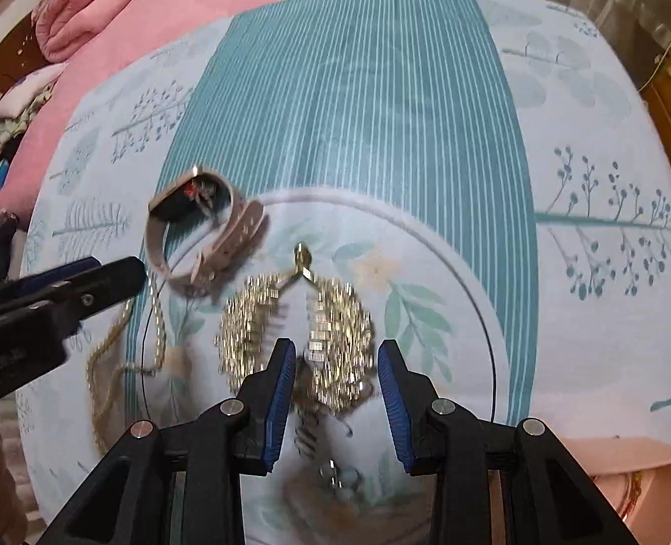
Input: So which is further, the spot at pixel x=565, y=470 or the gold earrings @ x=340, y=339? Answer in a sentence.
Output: The farther one is the gold earrings @ x=340, y=339.
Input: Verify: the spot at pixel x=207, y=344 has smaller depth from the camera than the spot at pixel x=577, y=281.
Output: no
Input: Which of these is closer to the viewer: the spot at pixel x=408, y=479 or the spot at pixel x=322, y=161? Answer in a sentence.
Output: The closer one is the spot at pixel x=408, y=479.
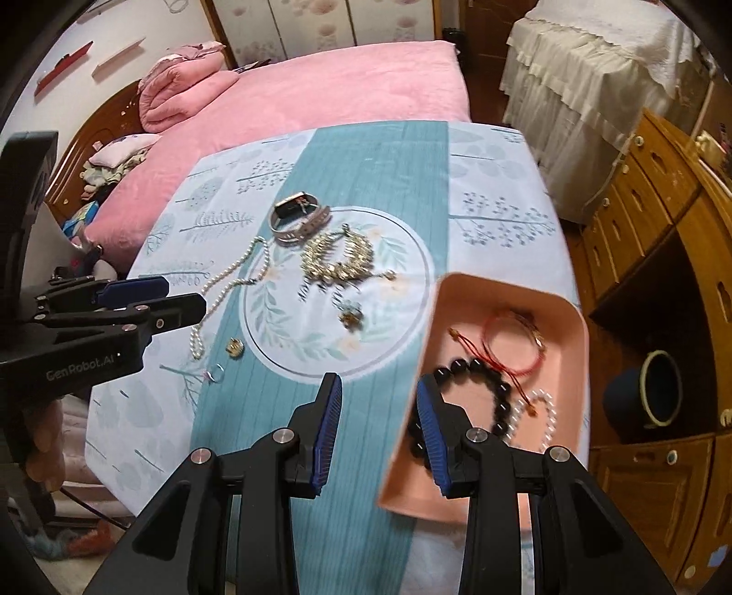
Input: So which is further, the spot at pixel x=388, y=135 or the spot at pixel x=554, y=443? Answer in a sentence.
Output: The farther one is the spot at pixel x=388, y=135.
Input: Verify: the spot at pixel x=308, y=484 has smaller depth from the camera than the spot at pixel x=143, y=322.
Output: yes
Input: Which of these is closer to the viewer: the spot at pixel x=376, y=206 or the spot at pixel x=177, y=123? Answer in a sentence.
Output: The closer one is the spot at pixel x=376, y=206.
